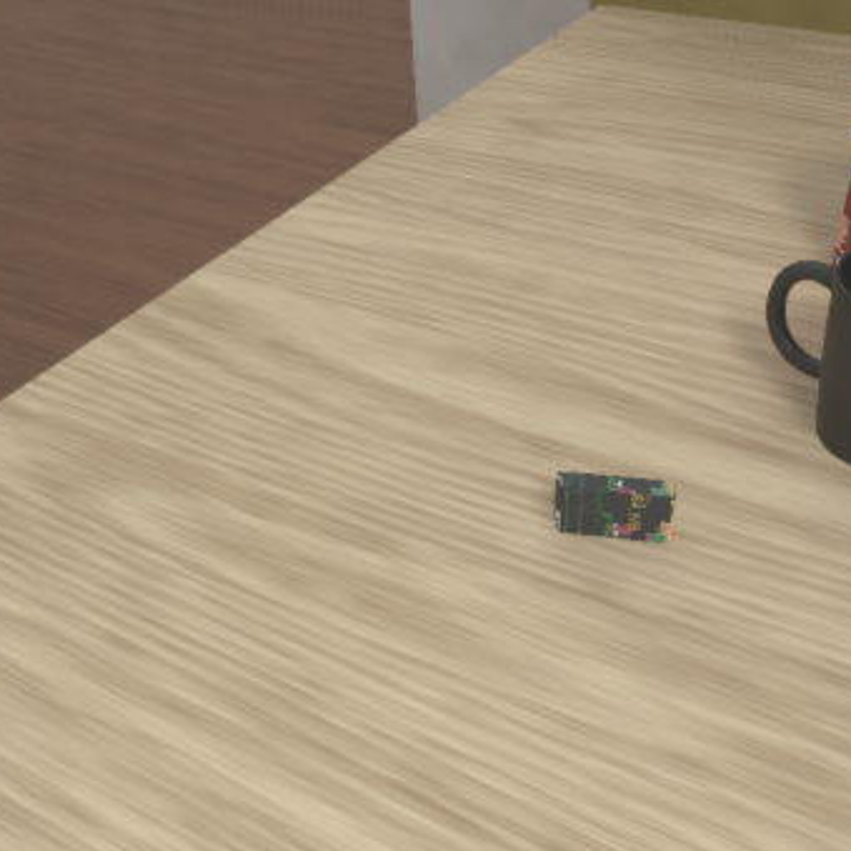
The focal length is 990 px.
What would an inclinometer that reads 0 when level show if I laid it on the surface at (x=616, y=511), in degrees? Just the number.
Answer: 90
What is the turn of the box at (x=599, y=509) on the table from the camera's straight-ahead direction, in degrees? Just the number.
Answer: 75
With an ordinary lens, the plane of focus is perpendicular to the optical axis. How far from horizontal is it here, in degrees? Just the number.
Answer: 52
